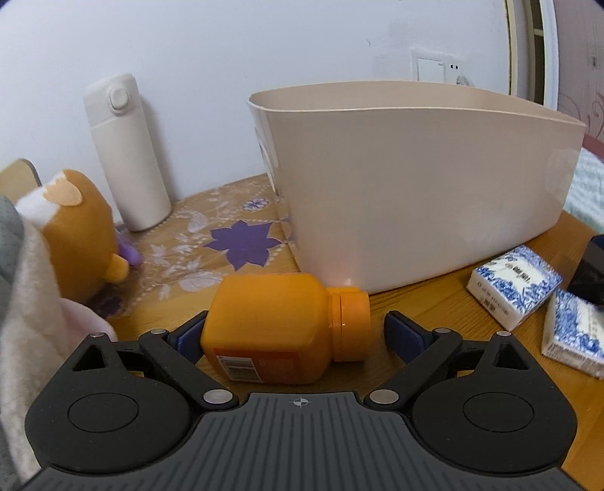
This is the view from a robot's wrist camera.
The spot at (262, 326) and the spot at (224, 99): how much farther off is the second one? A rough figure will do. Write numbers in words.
Twenty centimetres
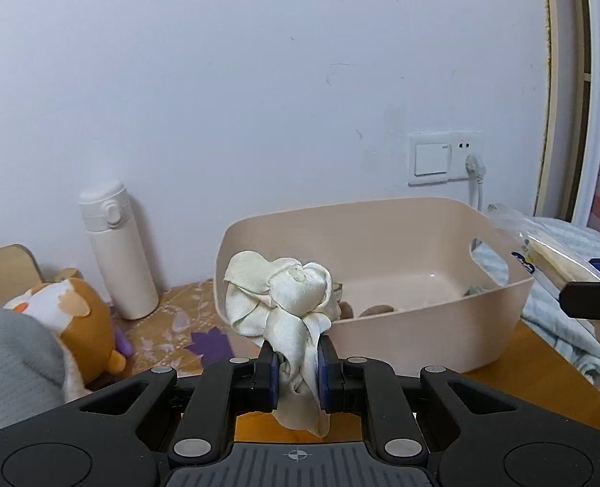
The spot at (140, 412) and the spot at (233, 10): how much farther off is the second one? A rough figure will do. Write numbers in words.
Thirty-one centimetres
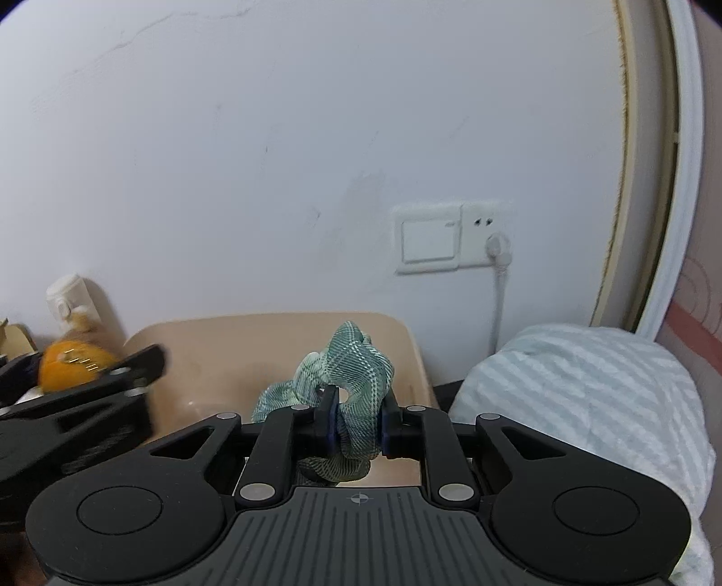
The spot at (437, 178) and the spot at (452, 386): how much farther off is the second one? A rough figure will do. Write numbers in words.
Eight centimetres
